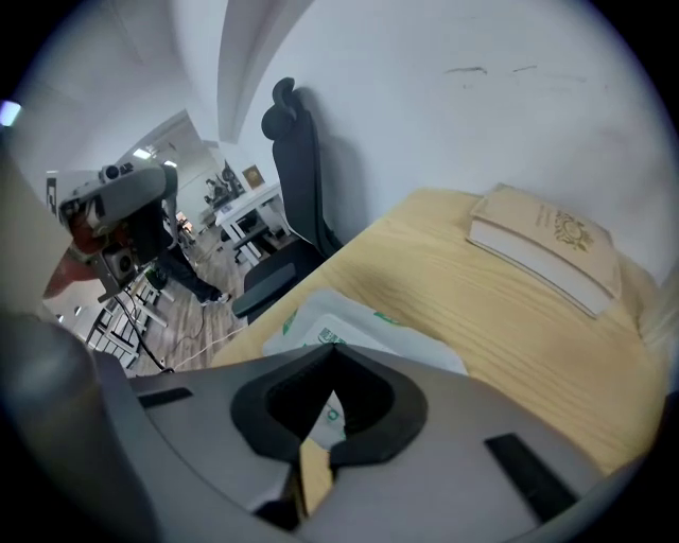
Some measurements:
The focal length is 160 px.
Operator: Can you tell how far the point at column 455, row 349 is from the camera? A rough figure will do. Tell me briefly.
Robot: About 5 in from the camera.
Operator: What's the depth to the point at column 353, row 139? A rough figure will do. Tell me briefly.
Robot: It's roughly 17 in from the lens.
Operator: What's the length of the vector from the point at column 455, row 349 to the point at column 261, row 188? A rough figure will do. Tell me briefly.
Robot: Estimated: 64 in.
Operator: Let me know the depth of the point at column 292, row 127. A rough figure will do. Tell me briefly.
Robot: Approximately 17 in.
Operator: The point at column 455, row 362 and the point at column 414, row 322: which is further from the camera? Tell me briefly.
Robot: It's the point at column 414, row 322.
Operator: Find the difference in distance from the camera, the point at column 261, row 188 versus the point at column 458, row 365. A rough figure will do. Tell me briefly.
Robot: 47 in more distance.
